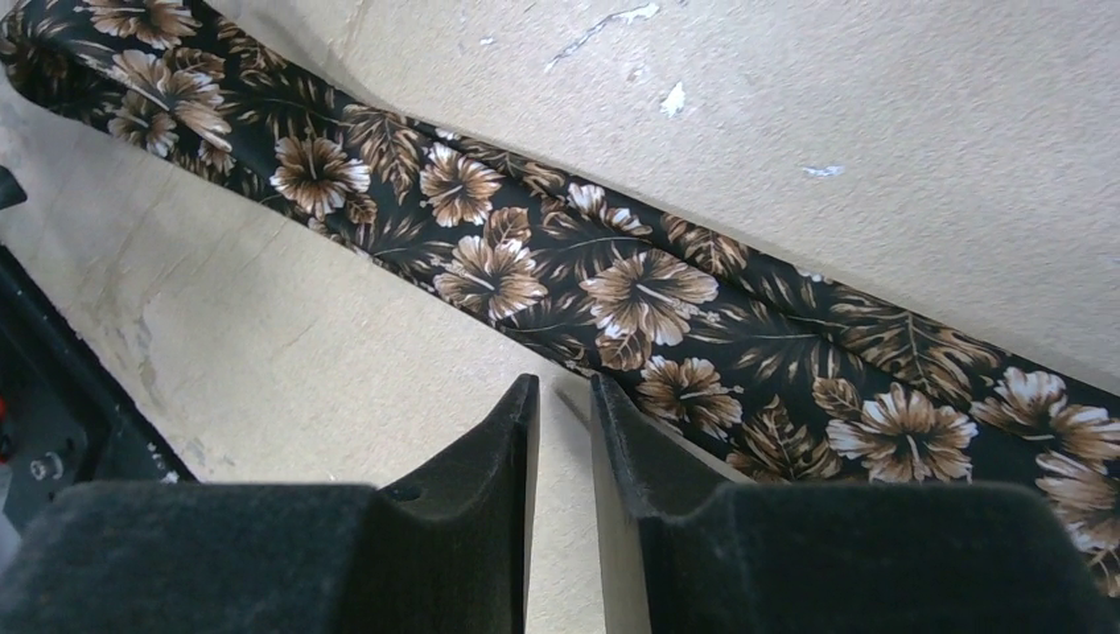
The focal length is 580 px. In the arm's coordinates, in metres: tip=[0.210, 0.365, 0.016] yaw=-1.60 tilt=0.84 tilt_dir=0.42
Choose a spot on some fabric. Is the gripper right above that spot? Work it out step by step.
Fabric: pixel (818, 383)
Going straight down, the gripper lands at: (575, 379)
Error right in the picture ~ 0.060 m
Error up in the picture ~ 0.008 m
Picture right, in the arm's axes = (cos(yaw), sin(yaw)) = (cos(-1.60), sin(-1.60)) = (-0.029, -1.000)
Picture up, in the arm's axes = (-sin(yaw), cos(yaw)) = (1.000, -0.029)
Move = error right * picture right + error up * picture up = 0.060 * (-0.029, -1.000) + 0.008 * (1.000, -0.029) = (0.006, -0.060) m
New position = tip + move = (0.210, 0.365) + (0.006, -0.060) = (0.216, 0.305) m
Distance to move = sqrt(0.006**2 + (-0.060)**2) = 0.060 m
Lined up (within 0.02 m)? 0.060 >= 0.02, so no
